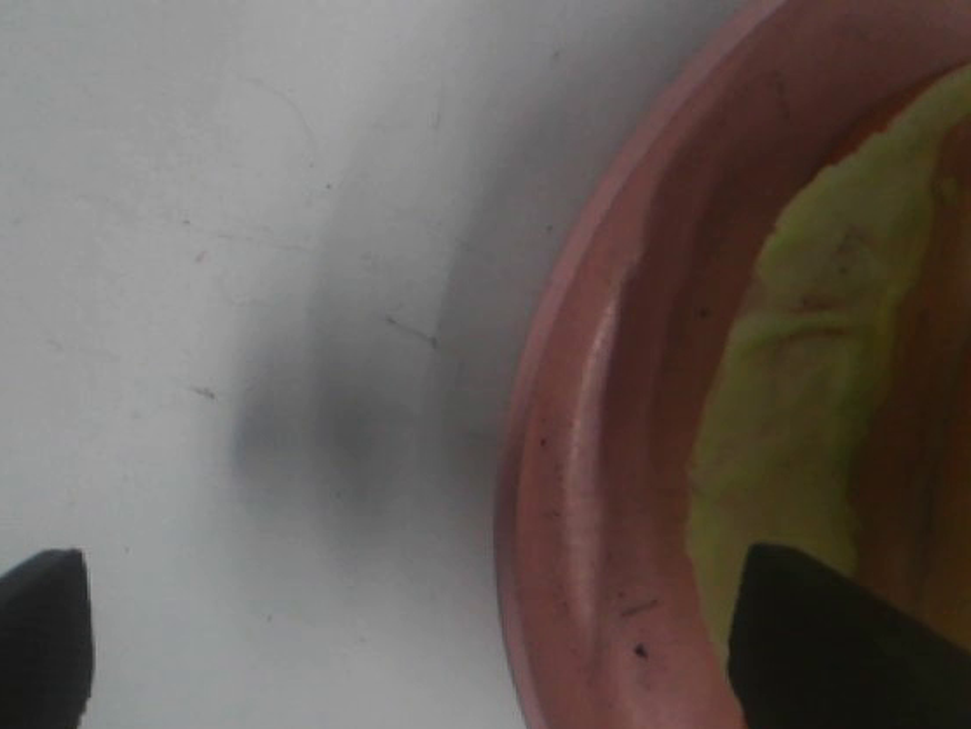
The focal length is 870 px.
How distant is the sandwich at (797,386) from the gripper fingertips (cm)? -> 7.5
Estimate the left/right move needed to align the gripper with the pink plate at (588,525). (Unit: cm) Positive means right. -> 3.4
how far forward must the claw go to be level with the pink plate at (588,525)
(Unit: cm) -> 4.1
